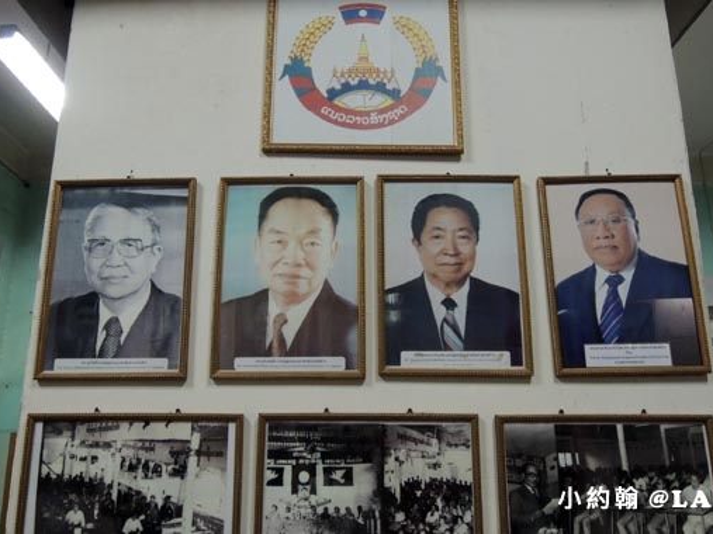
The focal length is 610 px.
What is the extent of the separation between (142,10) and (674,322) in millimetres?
1847

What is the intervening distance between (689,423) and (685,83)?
94.5 inches

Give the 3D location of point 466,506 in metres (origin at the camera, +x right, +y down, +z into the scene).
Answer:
(0.28, 0.61, 1.55)

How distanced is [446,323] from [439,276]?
13 cm

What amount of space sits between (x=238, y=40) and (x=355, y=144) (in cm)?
52

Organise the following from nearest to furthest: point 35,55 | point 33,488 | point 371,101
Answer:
point 33,488 < point 371,101 < point 35,55

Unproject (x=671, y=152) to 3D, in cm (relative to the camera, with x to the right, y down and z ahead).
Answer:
(93, -34, 181)

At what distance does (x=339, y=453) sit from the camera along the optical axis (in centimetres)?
158

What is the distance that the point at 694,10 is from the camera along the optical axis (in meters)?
2.46

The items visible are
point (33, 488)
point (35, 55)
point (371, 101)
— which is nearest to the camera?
point (33, 488)

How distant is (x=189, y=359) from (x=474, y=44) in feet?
4.21

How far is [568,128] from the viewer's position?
6.02 feet

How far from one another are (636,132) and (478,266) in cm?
64

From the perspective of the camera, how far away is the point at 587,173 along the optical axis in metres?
1.79

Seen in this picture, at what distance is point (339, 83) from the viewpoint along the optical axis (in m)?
1.86

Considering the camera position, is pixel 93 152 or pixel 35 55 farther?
pixel 35 55

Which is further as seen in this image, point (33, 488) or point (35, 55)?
point (35, 55)

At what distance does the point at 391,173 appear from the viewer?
5.85 feet

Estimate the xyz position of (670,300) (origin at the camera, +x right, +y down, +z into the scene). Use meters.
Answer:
(0.85, 0.09, 1.67)

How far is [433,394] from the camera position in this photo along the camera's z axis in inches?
64.2

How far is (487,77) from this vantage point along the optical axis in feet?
6.18

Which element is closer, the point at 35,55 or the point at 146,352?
the point at 146,352

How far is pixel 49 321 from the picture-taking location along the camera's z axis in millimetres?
1671
